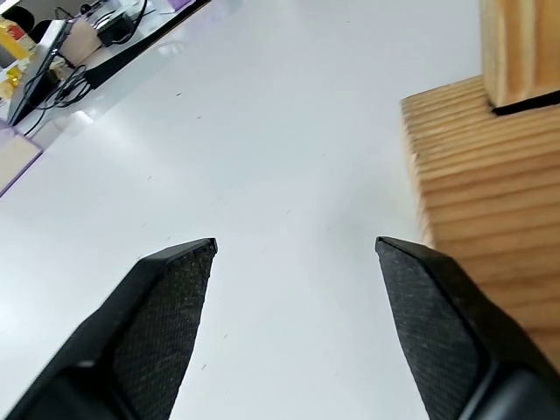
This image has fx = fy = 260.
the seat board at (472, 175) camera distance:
0.118 m
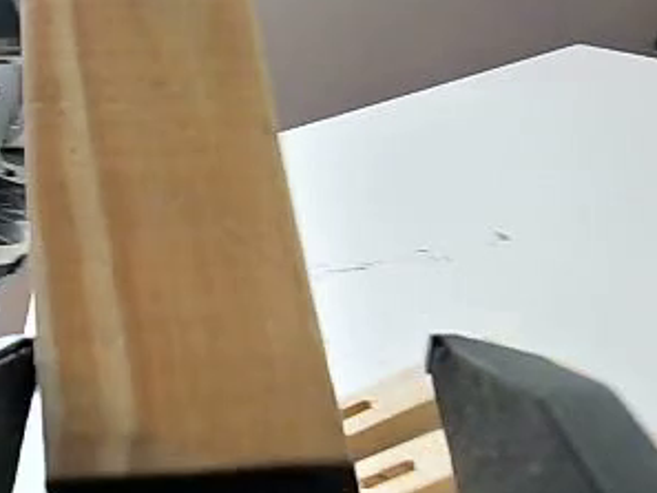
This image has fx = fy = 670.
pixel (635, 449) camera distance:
0.065 m
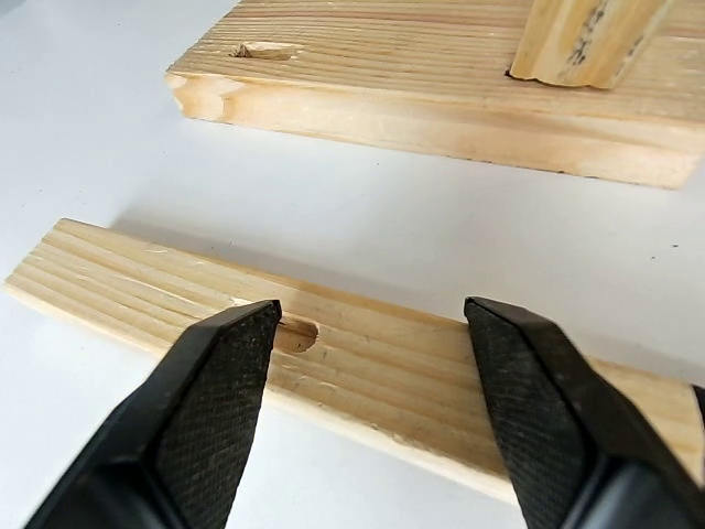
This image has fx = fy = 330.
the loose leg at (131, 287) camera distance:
0.130 m
